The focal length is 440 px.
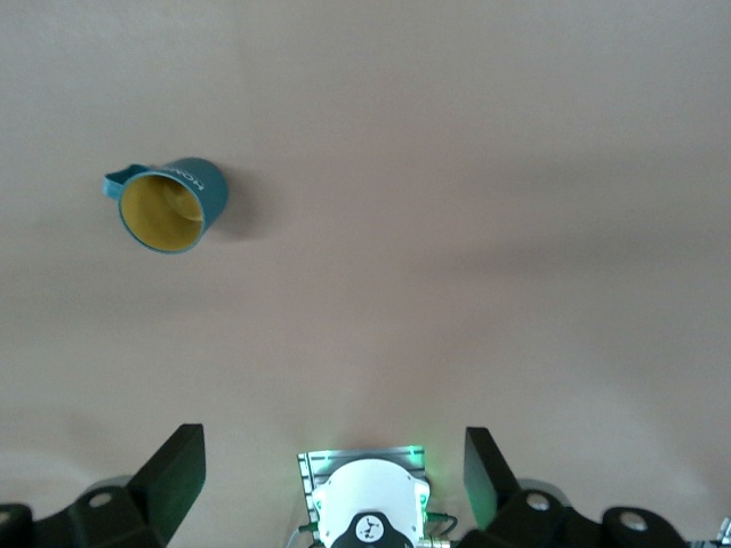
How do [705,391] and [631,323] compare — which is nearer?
[631,323]

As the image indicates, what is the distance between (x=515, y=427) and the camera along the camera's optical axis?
66.9 centimetres

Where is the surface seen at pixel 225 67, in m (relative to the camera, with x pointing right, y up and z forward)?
(-0.148, 0.216, 0.455)

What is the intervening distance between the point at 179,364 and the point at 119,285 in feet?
0.440

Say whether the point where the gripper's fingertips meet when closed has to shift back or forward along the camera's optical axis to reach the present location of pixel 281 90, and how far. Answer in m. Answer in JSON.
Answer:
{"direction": "forward", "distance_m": 0.301}

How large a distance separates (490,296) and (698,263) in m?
0.265

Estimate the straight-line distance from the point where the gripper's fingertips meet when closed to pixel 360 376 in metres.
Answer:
0.466

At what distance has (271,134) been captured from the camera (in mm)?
484

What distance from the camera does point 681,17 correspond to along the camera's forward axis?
0.441 metres

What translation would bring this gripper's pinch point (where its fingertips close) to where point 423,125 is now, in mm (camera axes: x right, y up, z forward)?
(71, 225, 318)

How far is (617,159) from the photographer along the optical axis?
500mm

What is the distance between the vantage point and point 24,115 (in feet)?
1.549

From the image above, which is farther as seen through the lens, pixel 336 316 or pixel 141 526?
pixel 336 316

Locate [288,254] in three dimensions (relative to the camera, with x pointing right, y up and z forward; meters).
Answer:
(-0.098, 0.027, 0.544)

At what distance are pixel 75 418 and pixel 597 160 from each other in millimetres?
789

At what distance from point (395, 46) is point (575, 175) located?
0.248 meters

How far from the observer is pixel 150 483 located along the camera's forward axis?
0.114 meters

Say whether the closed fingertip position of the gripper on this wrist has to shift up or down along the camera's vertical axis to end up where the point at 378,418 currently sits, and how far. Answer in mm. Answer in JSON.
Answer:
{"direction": "down", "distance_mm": 152}

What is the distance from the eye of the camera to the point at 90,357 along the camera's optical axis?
604 mm

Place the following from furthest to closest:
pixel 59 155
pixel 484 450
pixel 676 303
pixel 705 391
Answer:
pixel 705 391, pixel 676 303, pixel 59 155, pixel 484 450

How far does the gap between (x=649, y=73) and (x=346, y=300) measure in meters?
0.422

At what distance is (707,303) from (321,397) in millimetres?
539

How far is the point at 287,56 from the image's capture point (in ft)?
1.480

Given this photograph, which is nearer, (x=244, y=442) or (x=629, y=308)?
(x=629, y=308)

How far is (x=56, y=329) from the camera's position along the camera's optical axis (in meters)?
0.584

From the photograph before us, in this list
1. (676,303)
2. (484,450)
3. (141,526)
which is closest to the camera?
(141,526)

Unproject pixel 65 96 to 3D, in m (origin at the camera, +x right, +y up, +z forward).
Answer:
(-0.321, 0.190, 0.464)
